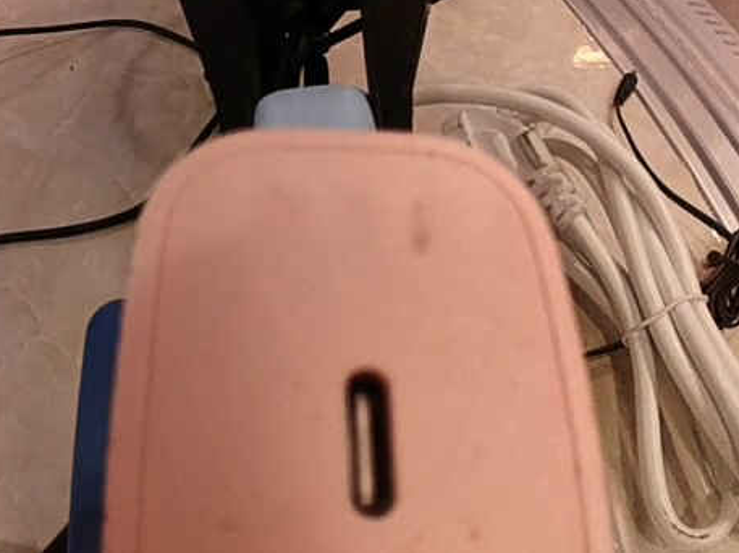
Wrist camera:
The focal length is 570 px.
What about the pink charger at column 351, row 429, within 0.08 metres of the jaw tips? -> yes
